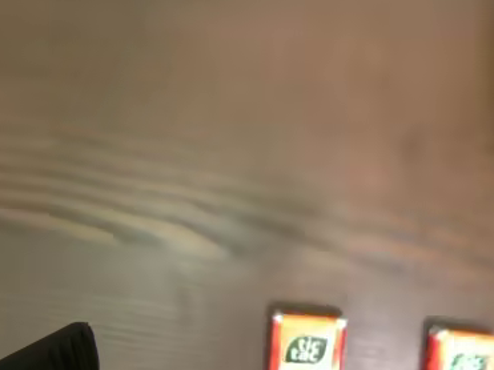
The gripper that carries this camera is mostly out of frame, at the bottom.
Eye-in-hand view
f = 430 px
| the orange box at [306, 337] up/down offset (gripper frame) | Down 9 centimetres. |
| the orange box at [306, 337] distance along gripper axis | 10 centimetres. |
